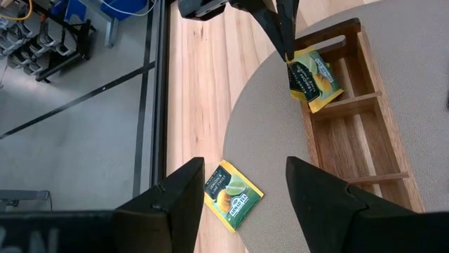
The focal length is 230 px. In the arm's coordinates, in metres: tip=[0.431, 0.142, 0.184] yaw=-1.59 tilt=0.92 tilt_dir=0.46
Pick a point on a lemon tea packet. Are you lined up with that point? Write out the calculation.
Lemon tea packet: at (309, 72)
Spot straight below the gripper: (322, 204)
Gap right in the picture ≈ 0.022 m (as if seen from straight overhead; perspective puts the point's pixel left of the landing spot)
Gap up in the picture ≈ 0.126 m
Picture right, in the arm's axes = (cos(yaw), sin(yaw)) = (cos(-1.59), sin(-1.59)) = (-0.019, -1.000)
Picture up, in the arm's axes = (-sin(yaw), cos(yaw)) = (1.000, -0.019)
Move = gap right * picture right + gap up * picture up = 0.022 * (-0.019, -1.000) + 0.126 * (1.000, -0.019) = (0.126, -0.024) m
New position = tip + move = (0.431, 0.142) + (0.126, -0.024) = (0.557, 0.118) m
Distance to move = sqrt(0.126^2 + (-0.024)^2) = 0.128 m
Lined up (within 0.02 m)? 0.128 >= 0.02, so no
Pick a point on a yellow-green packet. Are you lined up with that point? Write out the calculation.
Yellow-green packet: at (233, 195)
Spot straight below the gripper: (322, 204)
Gap right in the picture ≈ -0.108 m
Gap up in the picture ≈ 0.017 m
Picture right, in the arm's axes = (cos(yaw), sin(yaw)) = (cos(-1.59), sin(-1.59)) = (-0.019, -1.000)
Picture up, in the arm's axes = (-sin(yaw), cos(yaw)) = (1.000, -0.019)
Move = gap right * picture right + gap up * picture up = -0.108 * (-0.019, -1.000) + 0.017 * (1.000, -0.019) = (0.019, 0.108) m
New position = tip + move = (0.431, 0.142) + (0.019, 0.108) = (0.450, 0.250) m
Distance to move = sqrt(0.019^2 + 0.108^2) = 0.110 m
Lined up (within 0.02 m)? 0.110 >= 0.02, so no
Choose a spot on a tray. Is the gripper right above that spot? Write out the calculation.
Tray: at (356, 148)
Spot straight below the gripper: (322, 204)
Gap right in the picture ≈ 0.046 m
Gap up in the picture ≈ 0.055 m
Picture right, in the arm's axes = (cos(yaw), sin(yaw)) = (cos(-1.59), sin(-1.59)) = (-0.019, -1.000)
Picture up, in the arm's axes = (-sin(yaw), cos(yaw)) = (1.000, -0.019)
Move = gap right * picture right + gap up * picture up = 0.046 * (-0.019, -1.000) + 0.055 * (1.000, -0.019) = (0.054, -0.047) m
New position = tip + move = (0.431, 0.142) + (0.054, -0.047) = (0.485, 0.095) m
Distance to move = sqrt(0.054^2 + (-0.047)^2) = 0.072 m
Lined up (within 0.02 m)? 0.072 >= 0.02, so no
